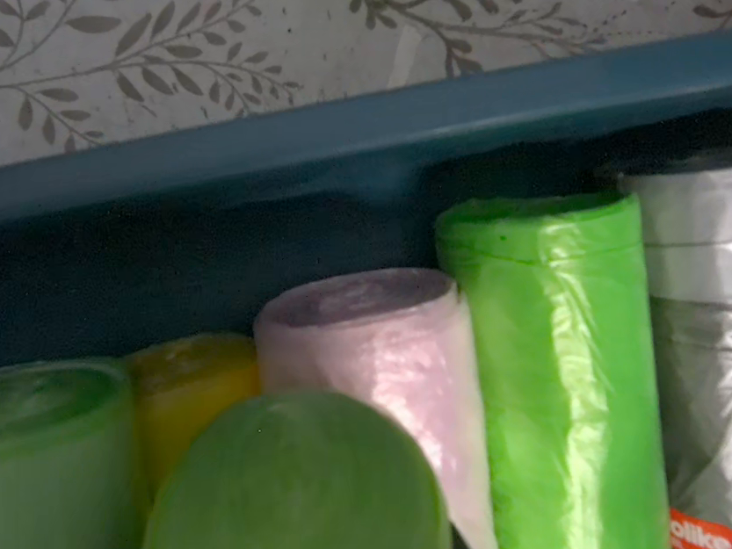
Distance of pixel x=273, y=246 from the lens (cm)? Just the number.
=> 15.5
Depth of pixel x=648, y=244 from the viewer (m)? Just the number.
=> 0.141
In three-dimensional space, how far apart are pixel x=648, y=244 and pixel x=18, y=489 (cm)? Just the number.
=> 13.2
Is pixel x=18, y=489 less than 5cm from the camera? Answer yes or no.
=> no
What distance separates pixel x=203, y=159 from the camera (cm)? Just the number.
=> 8.3
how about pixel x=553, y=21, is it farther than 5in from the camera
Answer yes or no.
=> yes
